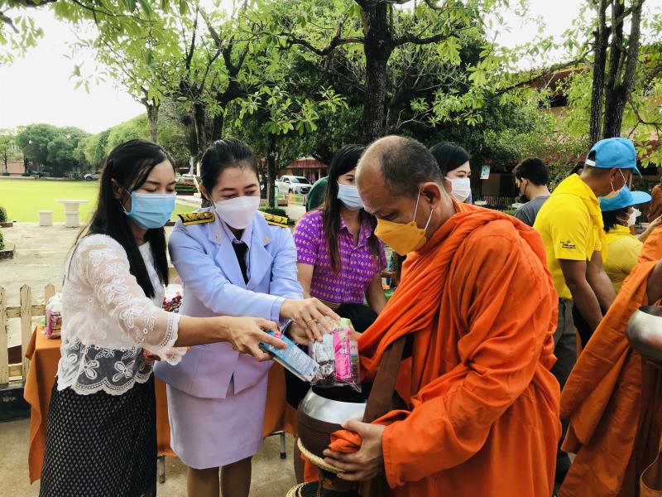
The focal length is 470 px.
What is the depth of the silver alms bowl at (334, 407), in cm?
152.3
